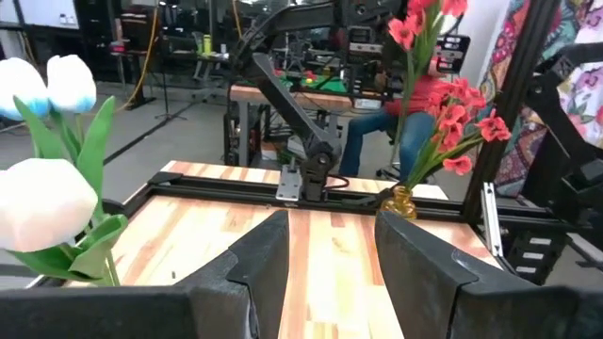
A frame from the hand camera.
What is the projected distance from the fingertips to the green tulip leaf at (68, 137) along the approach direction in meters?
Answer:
Still 0.148 meters.
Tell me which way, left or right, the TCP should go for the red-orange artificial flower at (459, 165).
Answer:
Right, judging by the image.
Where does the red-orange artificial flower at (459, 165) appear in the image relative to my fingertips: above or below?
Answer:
In the image, the red-orange artificial flower at (459, 165) is above the fingertips.
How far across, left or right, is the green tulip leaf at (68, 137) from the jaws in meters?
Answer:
Estimate: 0.207 meters left.
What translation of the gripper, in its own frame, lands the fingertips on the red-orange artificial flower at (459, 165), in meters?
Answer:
Move the gripper 0.206 meters right, 0.081 meters down and 0.310 meters forward.
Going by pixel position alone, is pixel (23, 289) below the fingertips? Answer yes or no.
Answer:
Yes.
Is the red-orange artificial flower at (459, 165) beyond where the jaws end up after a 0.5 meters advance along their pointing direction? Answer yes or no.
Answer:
No
